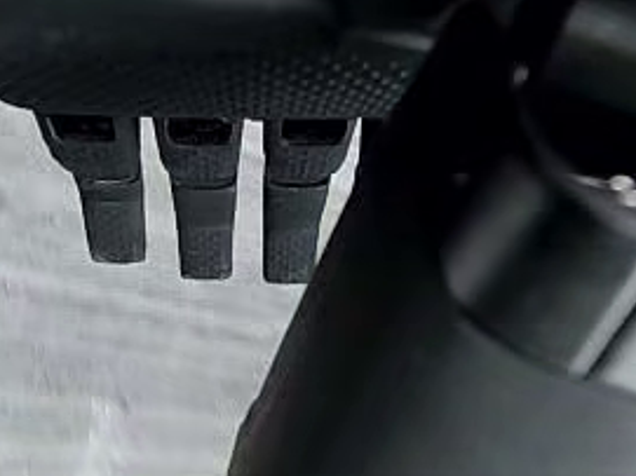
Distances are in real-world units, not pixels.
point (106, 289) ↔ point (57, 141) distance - 61.5 cm.
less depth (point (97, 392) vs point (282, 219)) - Point (282, 219).
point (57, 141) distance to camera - 11.5 cm.
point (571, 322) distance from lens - 4.6 cm.
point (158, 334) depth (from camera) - 74.4 cm.
